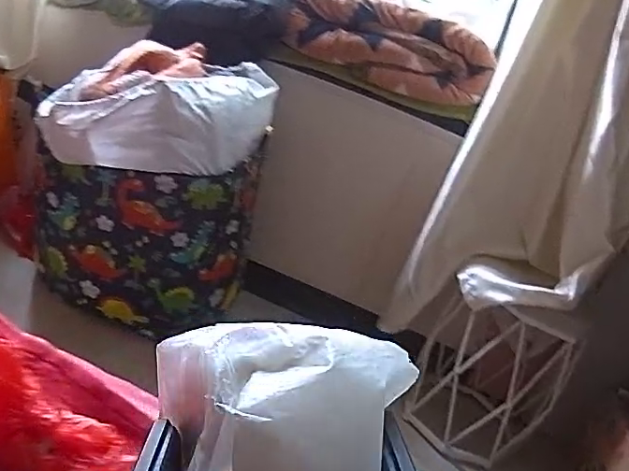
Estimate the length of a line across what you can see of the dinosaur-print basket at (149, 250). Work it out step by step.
Actual span ≈ 49.8 cm
Edges: (37, 241), (249, 233)
Span in the image = √((249 − 37)² + (241 − 233)²) = 212 px
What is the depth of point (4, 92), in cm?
140.6
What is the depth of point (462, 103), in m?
1.27
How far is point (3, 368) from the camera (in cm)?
31.7
